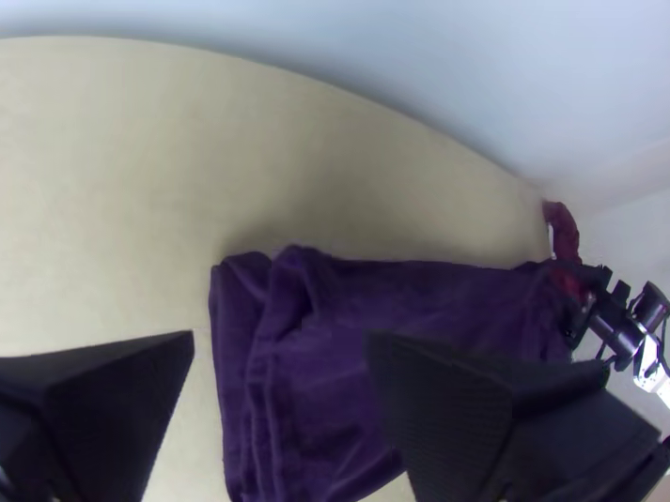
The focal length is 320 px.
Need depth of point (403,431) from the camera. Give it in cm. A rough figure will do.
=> 8
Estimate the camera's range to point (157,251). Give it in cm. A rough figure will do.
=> 16
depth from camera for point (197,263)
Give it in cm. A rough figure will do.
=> 18
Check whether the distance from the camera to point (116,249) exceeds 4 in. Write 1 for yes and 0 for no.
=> 1
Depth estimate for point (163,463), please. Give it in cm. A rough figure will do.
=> 13
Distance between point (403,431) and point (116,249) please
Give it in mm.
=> 162
